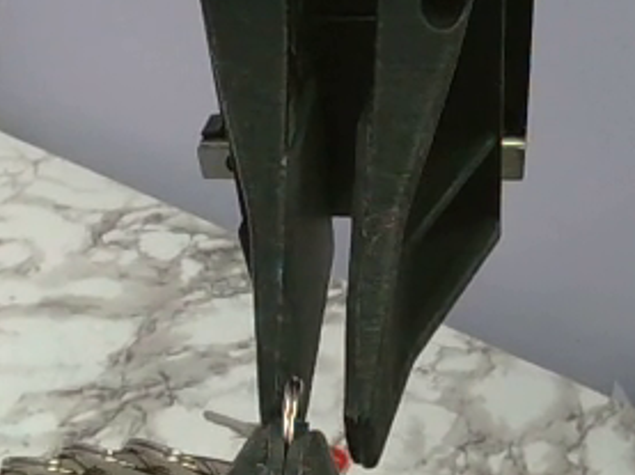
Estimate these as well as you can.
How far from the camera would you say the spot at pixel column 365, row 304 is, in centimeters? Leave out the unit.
15.3
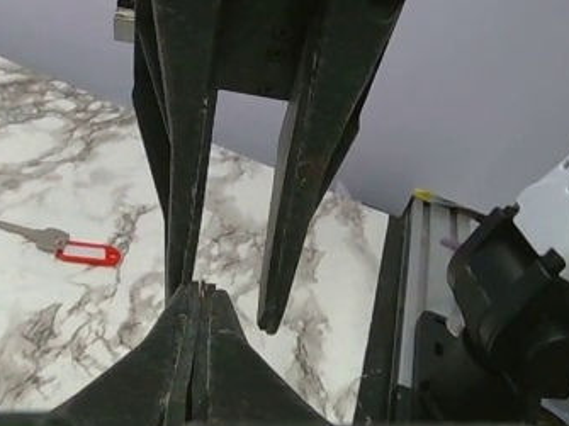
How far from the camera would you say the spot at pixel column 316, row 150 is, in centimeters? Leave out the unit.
15.2
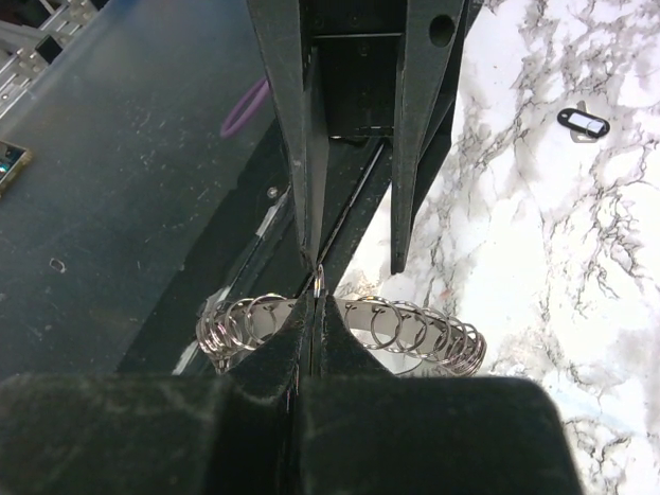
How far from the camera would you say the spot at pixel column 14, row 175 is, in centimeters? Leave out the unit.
50.8
